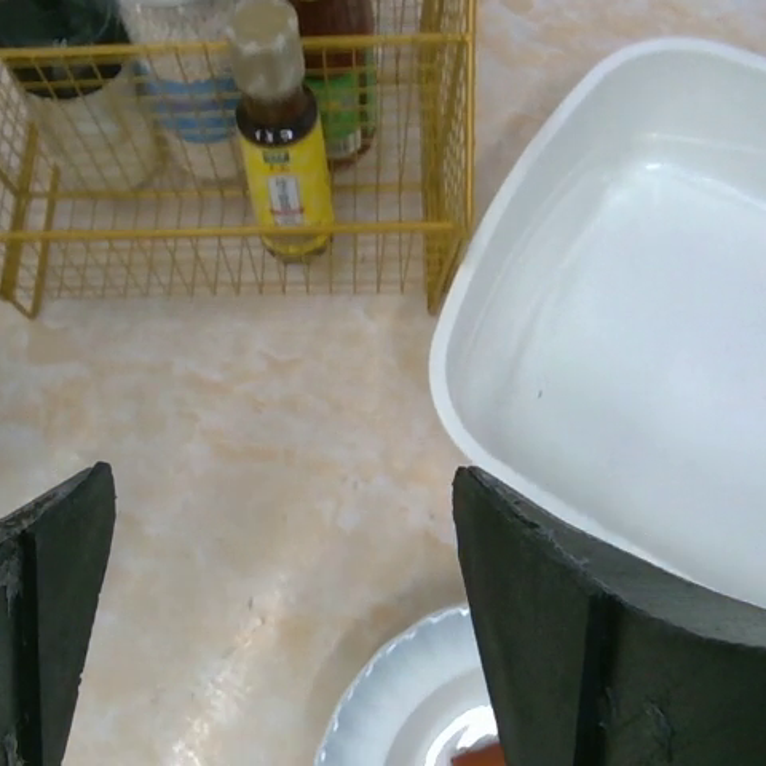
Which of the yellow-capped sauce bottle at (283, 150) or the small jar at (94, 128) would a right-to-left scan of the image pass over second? the small jar
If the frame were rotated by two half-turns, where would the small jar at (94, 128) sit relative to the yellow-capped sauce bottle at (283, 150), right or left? left
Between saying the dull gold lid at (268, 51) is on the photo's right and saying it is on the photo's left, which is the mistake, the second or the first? the first
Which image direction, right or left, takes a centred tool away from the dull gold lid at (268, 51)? right
